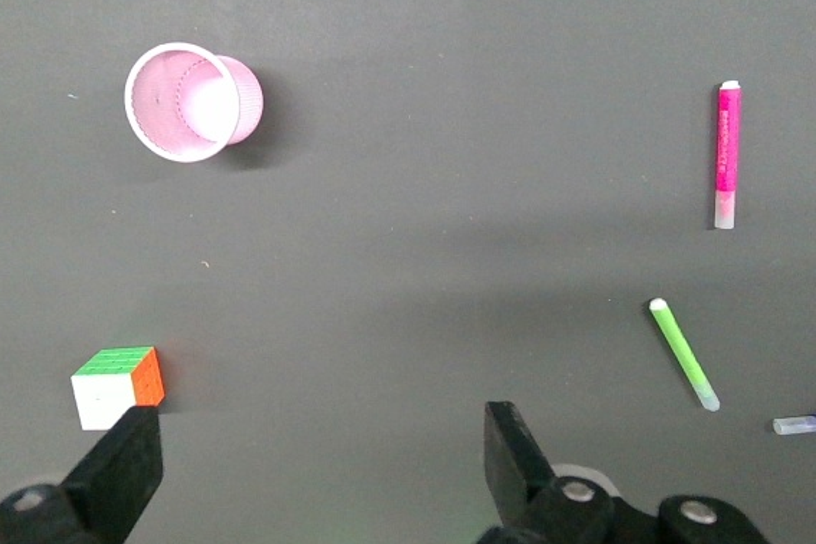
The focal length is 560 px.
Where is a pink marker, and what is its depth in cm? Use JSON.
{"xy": [731, 94], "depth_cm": 47.8}
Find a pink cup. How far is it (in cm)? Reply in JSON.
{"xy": [193, 100], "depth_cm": 49.9}
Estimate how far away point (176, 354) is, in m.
0.581
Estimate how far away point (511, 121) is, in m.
0.505
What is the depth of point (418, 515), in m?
0.609
